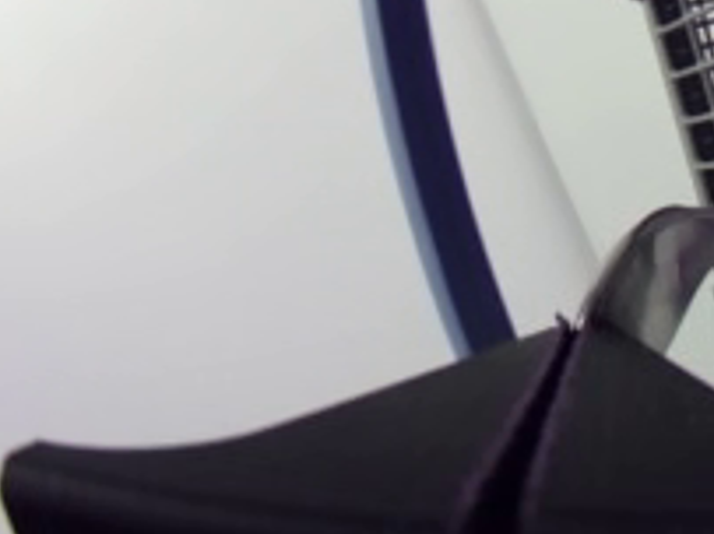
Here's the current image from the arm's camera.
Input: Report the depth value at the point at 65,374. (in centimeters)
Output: The camera is 64.9 cm from the point at 65,374.
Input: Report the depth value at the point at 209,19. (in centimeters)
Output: The camera is 75.1 cm from the point at 209,19.
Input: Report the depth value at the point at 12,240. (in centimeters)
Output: The camera is 68.5 cm from the point at 12,240.
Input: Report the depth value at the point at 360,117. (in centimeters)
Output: The camera is 71.5 cm from the point at 360,117.
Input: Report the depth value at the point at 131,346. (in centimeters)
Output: The camera is 65.7 cm from the point at 131,346.
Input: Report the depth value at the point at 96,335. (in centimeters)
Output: The camera is 65.9 cm from the point at 96,335.
